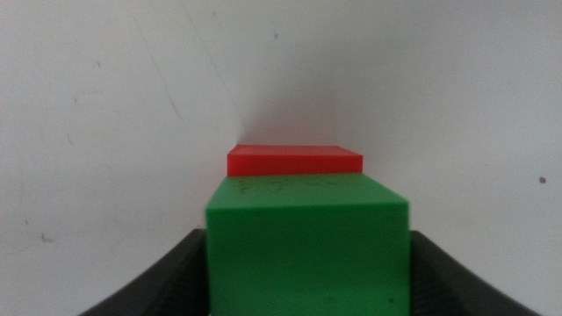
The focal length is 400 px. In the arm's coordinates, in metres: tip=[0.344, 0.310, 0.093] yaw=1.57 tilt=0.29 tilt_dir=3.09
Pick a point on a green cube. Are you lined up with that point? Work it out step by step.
Green cube: at (309, 232)
Where the gripper would land: (303, 263)
Gap right in the image ≈ 0.000 m
Gap up in the image ≈ 0.015 m
Image right, in the arm's axes = (cos(yaw), sin(yaw)) = (cos(1.57), sin(1.57)) = (0.001, 1.000)
Image up, in the arm's axes = (-sin(yaw), cos(yaw)) = (-1.000, 0.001)
Move = gap right × image right + gap up × image up = 0.000 × (0.001, 1.000) + 0.015 × (-1.000, 0.001) = (-0.015, 0.000) m
New position = tip + move = (0.344, 0.310) + (-0.015, 0.000) = (0.329, 0.310) m
Distance to move = √((-0.015)² + 0.000²) = 0.015 m
Lined up (within 0.02 m)? 0.015 < 0.02, so yes
